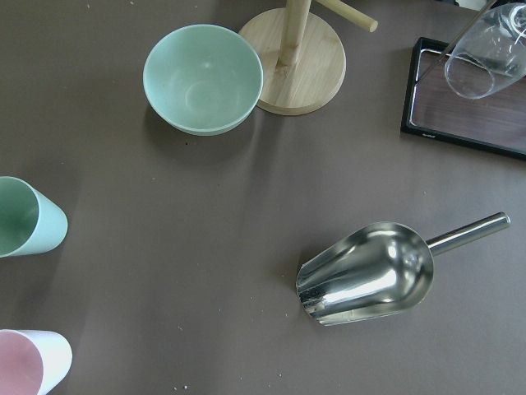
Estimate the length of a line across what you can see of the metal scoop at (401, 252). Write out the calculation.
Actual size ~ 8.7 cm
Edges: (386, 222), (423, 297)
Size in the image = sqrt((423 - 386)**2 + (297 - 222)**2) = 84 px
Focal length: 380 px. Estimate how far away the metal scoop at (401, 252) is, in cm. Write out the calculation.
Depth = focal length * actual size / size in the image = 380 * 8.7 / 84 = 39.4 cm
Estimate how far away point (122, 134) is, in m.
0.468
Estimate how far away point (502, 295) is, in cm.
45.0
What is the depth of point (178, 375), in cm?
41.0
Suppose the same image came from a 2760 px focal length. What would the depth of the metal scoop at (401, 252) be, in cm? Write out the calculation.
Depth = focal length * actual size / size in the image = 2760 * 8.7 / 84 = 285.9 cm
